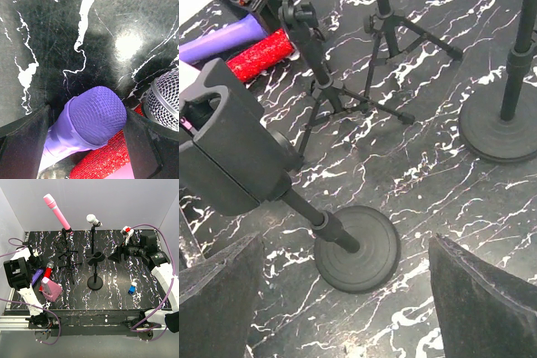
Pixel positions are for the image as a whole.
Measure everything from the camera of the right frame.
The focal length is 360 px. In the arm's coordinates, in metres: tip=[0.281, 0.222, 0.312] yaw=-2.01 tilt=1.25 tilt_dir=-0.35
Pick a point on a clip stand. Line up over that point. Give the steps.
Clip stand: at (221, 150)
Spot straight below the gripper: (411, 300)
Gap right in the picture ≈ -0.040 m
Gap up in the picture ≈ 0.030 m
Picture right, in the arm's axes = (cos(yaw), sin(yaw)) = (cos(-2.01), sin(-2.01)) = (-0.425, -0.905)
Picture up, in the arm's axes = (-sin(yaw), cos(yaw)) = (0.905, -0.425)
Move = gap right * picture right + gap up * picture up = -0.040 * (-0.425, -0.905) + 0.030 * (0.905, -0.425) = (0.044, 0.023) m
New position = tip + move = (0.281, 0.222) + (0.044, 0.023) = (0.325, 0.245) m
Length of the move = sqrt(0.044^2 + 0.023^2) = 0.050 m
Lined up before the move (within 0.02 m)? 0.050 >= 0.02, so no
